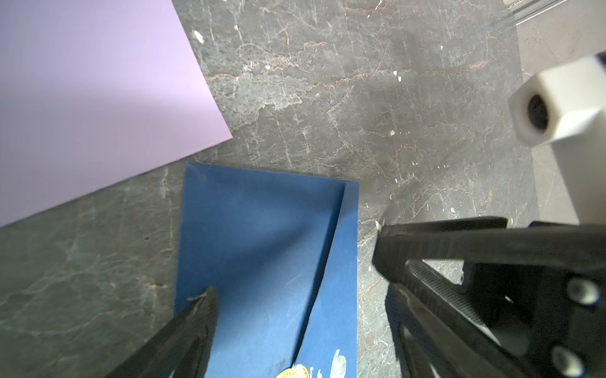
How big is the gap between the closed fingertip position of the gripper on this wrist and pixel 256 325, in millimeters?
32

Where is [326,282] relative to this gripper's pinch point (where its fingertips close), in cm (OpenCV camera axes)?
(1.5, 0.9, 3.8)

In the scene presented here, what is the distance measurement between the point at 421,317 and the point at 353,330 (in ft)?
0.287

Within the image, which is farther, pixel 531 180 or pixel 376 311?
pixel 531 180

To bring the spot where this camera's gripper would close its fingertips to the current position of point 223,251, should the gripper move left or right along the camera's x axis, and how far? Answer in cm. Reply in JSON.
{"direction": "left", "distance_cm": 3.8}

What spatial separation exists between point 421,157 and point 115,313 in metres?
0.234

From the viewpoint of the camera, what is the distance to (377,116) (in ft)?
0.564

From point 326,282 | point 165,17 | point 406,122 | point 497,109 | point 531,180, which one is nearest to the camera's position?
point 165,17

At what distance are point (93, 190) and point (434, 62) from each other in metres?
0.298

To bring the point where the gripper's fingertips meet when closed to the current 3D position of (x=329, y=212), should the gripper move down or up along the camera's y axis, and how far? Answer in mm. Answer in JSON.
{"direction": "up", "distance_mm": 31}

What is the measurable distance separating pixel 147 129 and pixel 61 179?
0.031 meters

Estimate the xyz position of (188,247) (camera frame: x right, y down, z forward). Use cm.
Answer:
(-5.0, 2.8, 9.3)

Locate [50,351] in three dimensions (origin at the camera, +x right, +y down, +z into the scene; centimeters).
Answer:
(-8.3, 5.3, 7.0)

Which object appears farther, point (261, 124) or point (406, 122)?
point (406, 122)

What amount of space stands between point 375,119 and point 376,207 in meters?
0.066

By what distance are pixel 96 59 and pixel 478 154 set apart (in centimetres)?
37.6

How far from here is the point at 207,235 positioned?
98 millimetres

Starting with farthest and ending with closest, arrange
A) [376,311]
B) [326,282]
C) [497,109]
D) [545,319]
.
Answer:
[497,109] → [376,311] → [326,282] → [545,319]

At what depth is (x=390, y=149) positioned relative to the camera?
0.586ft

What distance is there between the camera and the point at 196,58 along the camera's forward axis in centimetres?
10.1

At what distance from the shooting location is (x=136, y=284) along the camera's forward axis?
0.272ft

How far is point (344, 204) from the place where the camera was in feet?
0.477

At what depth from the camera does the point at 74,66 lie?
77 millimetres

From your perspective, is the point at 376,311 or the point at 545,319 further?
the point at 376,311

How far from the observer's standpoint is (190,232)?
0.094 metres

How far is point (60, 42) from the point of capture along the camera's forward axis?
2.97 inches

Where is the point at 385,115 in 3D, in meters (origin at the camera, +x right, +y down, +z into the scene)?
(0.070, -0.051, 0.178)
